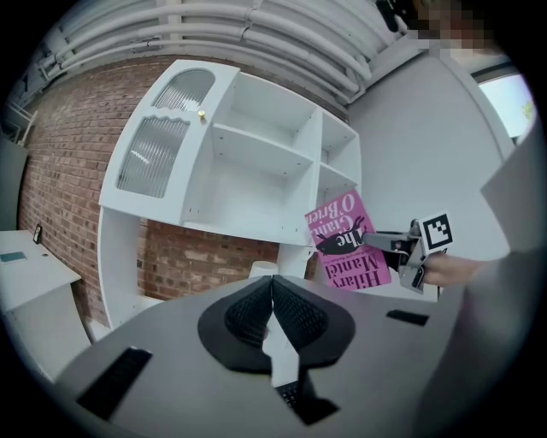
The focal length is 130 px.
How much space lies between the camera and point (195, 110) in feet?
1.006

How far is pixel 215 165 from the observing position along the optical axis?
1.823ft

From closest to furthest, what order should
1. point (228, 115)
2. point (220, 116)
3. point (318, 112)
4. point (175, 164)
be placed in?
point (175, 164)
point (220, 116)
point (318, 112)
point (228, 115)

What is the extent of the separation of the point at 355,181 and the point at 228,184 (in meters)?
0.610

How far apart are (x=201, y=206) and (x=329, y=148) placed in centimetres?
84.4

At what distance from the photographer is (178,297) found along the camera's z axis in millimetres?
533

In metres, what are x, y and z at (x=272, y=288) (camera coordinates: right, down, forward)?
(0.000, 0.064, 0.104)

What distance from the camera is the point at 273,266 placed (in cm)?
54.5

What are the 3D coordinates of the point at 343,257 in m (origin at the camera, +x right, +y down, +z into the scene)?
(0.180, 0.105, 0.295)

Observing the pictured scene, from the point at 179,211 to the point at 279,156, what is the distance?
15.80 inches

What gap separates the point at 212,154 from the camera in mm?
473

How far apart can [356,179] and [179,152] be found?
74.5 cm

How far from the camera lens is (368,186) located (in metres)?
0.836

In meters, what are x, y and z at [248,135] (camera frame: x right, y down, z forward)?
(-0.078, -0.263, 0.380)

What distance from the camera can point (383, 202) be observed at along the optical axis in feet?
2.351

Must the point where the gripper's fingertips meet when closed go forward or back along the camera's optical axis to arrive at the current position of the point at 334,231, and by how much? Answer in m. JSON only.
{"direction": "forward", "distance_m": 0.208}

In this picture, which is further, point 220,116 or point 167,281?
point 167,281

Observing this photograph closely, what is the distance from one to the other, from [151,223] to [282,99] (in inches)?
34.54

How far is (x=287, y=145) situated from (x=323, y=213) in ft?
1.767

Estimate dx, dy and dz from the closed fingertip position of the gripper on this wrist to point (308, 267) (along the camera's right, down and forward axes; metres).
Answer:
(0.225, 0.281, 0.674)

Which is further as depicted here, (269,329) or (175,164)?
(269,329)

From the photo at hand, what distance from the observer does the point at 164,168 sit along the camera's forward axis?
285 mm

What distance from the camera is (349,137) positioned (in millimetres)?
616

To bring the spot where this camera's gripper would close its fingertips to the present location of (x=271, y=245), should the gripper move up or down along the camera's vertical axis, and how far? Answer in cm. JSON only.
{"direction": "down", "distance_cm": 11.5}

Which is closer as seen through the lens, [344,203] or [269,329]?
[344,203]

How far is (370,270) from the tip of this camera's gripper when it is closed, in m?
0.267

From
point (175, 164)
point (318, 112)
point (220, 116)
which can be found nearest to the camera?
point (175, 164)
